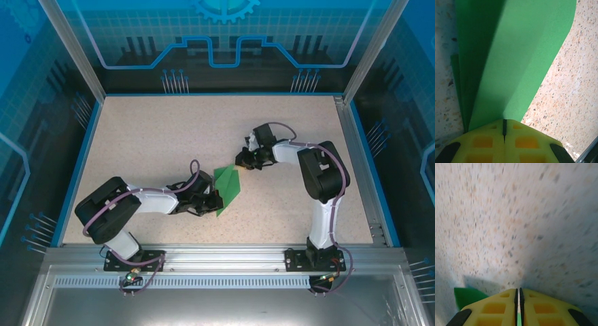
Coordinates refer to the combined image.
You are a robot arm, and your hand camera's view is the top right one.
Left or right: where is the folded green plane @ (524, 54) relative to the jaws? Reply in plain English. For alignment with the folded green plane @ (524, 54), the direction of travel is right.
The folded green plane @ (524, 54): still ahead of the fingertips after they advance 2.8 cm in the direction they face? no
